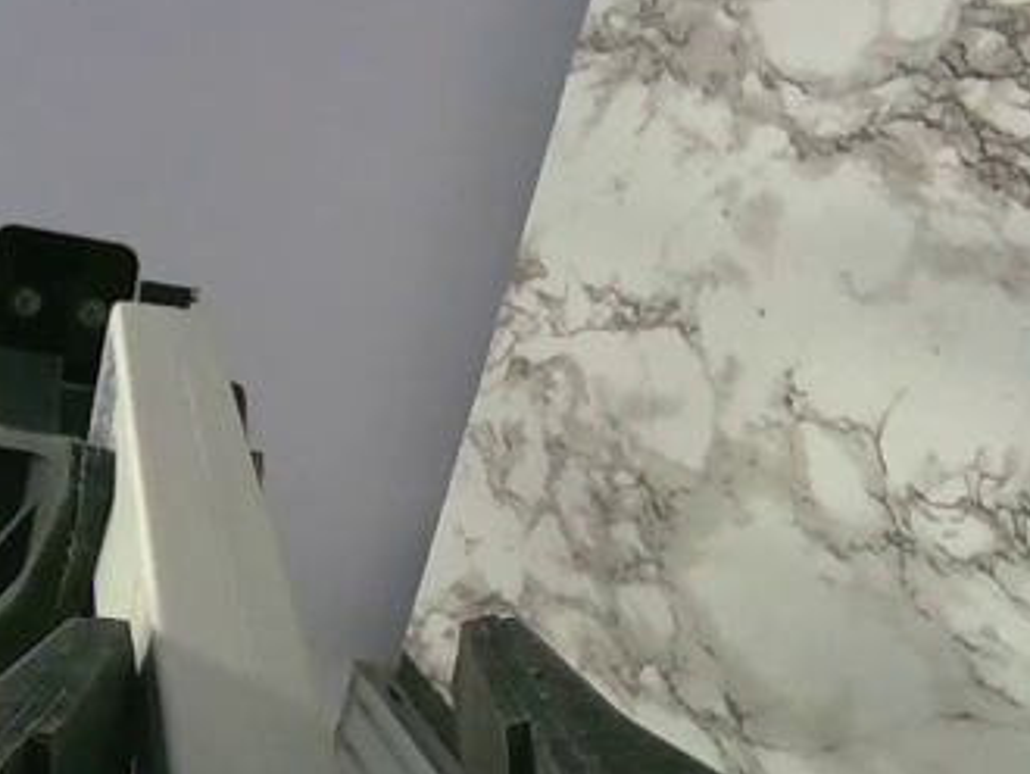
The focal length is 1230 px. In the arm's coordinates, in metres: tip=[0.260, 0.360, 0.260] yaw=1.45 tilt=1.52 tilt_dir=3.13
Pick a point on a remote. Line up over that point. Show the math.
Remote: at (220, 703)
Where the gripper would land: (298, 649)
Error right in the image: about 0.003 m
Error up in the image: about -0.010 m
Image right, in the arm's axes = (cos(yaw), sin(yaw)) = (cos(1.45), sin(1.45)) = (0.121, 0.993)
Image up, in the arm's axes = (-sin(yaw), cos(yaw)) = (-0.993, 0.121)
Move = error right * image right + error up * image up = 0.003 * (0.121, 0.993) + (-0.010) * (-0.993, 0.121) = (0.010, 0.002) m
Goal = tip + move = (0.260, 0.360) + (0.010, 0.002) = (0.270, 0.362) m
Distance to move = sqrt(0.010^2 + 0.002^2) = 0.010 m
Lined up before moving (within 0.02 m)? 0.010 < 0.02, so yes
